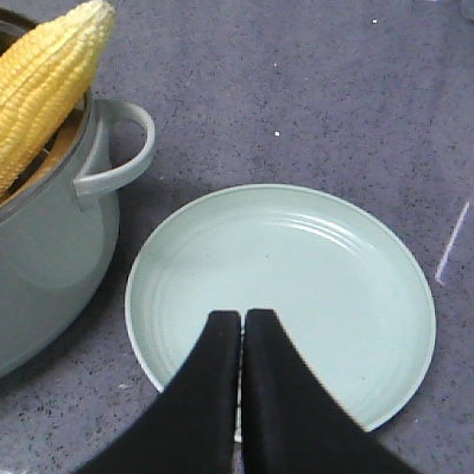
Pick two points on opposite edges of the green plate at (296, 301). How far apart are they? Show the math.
Real size ≈ 19.7 cm
Edges: (131, 269), (435, 328)
Apparent size = √((435 − 131)² + (328 − 269)²) = 310 px
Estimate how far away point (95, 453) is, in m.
0.34
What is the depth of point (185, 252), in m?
0.42
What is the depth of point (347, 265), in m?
0.42
